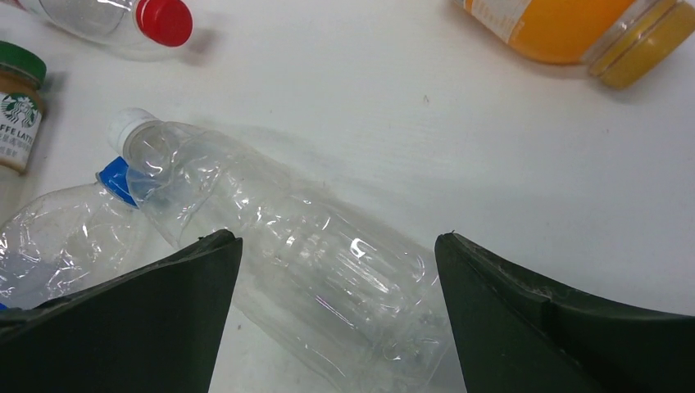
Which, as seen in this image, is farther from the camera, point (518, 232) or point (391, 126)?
point (391, 126)

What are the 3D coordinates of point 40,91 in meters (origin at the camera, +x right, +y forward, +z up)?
(-0.258, 0.298, 0.089)

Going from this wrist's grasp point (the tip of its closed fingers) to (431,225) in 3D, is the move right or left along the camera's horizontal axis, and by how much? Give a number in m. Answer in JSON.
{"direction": "right", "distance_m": 0.048}

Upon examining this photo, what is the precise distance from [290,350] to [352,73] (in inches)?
6.58

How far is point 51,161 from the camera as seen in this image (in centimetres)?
27.1

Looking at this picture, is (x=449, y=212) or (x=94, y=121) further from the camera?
(x=94, y=121)

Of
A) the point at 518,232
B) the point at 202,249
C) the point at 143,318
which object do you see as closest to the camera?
the point at 143,318

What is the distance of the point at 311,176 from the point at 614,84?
16.2 cm

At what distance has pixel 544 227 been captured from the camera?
172 mm

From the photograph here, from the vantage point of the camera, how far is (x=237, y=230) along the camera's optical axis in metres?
0.201

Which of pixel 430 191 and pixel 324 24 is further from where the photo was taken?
pixel 324 24

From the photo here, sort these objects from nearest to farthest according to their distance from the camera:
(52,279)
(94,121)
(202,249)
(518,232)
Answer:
(202,249), (518,232), (52,279), (94,121)

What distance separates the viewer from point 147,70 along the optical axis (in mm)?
273

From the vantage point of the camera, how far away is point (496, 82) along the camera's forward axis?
0.655ft

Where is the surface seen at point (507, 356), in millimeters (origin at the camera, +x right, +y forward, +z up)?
(40, 87, -40)

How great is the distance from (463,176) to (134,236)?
0.200m

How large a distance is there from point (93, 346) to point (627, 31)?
21.5 cm

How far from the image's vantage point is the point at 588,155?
0.579 ft

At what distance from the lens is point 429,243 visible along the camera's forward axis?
0.602 ft

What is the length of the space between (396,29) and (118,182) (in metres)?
0.194

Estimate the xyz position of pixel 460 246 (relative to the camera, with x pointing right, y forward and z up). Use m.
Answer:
(0.040, 0.125, -0.018)

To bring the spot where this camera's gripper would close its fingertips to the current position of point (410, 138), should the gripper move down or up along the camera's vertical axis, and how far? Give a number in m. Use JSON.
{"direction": "up", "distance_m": 0.051}

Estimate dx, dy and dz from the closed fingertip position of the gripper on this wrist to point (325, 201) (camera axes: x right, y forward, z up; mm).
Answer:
(-8, 52, 15)

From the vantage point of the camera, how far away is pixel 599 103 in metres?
0.182

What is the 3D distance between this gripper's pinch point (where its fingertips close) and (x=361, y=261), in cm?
4.0

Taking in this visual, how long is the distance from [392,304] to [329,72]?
0.148 meters

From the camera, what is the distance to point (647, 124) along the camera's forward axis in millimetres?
174
